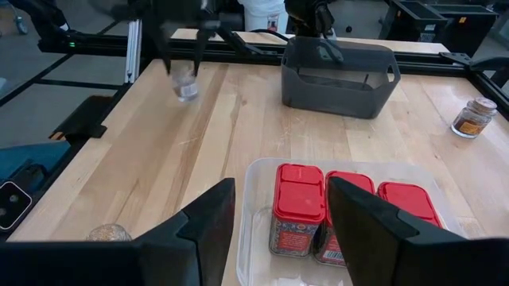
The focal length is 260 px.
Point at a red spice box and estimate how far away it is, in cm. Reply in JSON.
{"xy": [299, 193], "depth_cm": 24.4}
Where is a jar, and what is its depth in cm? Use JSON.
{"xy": [472, 119], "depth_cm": 41.1}
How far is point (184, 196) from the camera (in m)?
0.340
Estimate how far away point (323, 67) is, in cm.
56.0
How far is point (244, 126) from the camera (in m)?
0.444
